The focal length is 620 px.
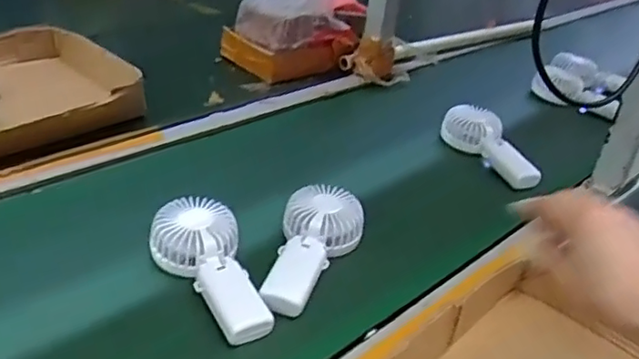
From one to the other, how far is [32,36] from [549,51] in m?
1.715

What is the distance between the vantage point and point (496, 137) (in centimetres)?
94.9

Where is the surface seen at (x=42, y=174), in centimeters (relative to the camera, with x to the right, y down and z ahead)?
(-33.8, -0.6, 75.6)

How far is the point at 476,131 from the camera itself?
95.1 centimetres

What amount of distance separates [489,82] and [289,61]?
1.908 feet

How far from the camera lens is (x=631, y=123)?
2.863 ft

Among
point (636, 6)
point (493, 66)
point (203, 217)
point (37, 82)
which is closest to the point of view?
point (203, 217)

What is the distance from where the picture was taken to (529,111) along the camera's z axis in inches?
53.95

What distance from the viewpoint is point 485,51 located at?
146.4 centimetres

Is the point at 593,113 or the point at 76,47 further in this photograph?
the point at 593,113

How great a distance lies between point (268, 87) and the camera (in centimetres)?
109.8

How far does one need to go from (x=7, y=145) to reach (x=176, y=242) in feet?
0.932

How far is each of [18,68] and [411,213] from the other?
28.95 inches

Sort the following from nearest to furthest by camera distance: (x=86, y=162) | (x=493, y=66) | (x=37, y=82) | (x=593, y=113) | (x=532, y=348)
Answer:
1. (x=532, y=348)
2. (x=86, y=162)
3. (x=37, y=82)
4. (x=593, y=113)
5. (x=493, y=66)

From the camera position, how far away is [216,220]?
64.0 centimetres

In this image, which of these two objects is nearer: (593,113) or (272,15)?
(272,15)

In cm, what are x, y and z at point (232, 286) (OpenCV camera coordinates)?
(-8.2, 10.1, 58.5)

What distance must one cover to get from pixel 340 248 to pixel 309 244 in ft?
0.151

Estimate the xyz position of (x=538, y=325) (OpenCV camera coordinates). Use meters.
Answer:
(0.200, 0.133, 0.565)

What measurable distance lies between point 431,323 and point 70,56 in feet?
2.778

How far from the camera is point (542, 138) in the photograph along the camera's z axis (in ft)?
4.444

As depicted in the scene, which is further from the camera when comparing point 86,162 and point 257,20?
point 257,20

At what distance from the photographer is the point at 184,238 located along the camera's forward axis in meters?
0.613
